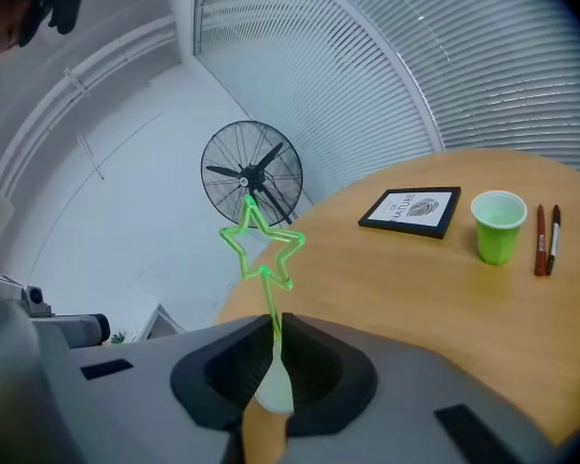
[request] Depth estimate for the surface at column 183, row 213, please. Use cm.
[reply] 126 cm
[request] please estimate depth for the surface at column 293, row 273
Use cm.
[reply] 42 cm
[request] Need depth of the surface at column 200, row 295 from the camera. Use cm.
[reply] 137 cm
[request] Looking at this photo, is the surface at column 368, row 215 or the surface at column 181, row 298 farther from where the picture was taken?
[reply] the surface at column 181, row 298
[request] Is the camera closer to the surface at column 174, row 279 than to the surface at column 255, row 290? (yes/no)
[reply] no
